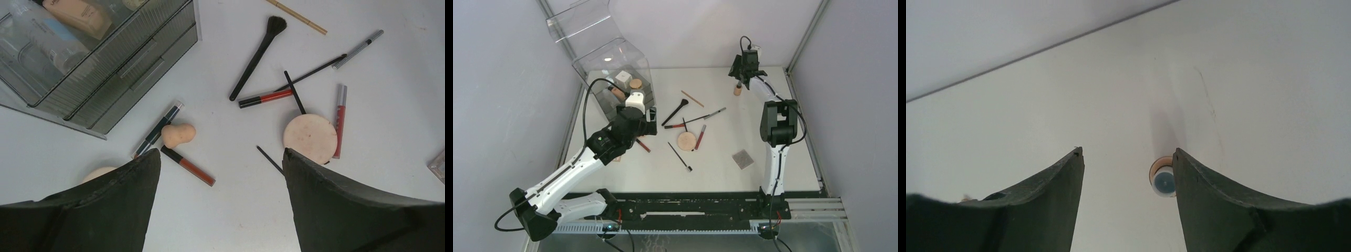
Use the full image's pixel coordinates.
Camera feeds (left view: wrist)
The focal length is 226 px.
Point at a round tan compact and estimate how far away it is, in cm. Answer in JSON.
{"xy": [309, 138], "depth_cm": 37.0}
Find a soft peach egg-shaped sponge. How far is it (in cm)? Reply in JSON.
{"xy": [178, 134], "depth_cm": 35.6}
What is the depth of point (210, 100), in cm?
40.2
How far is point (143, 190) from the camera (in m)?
0.116
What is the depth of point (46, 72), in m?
0.247
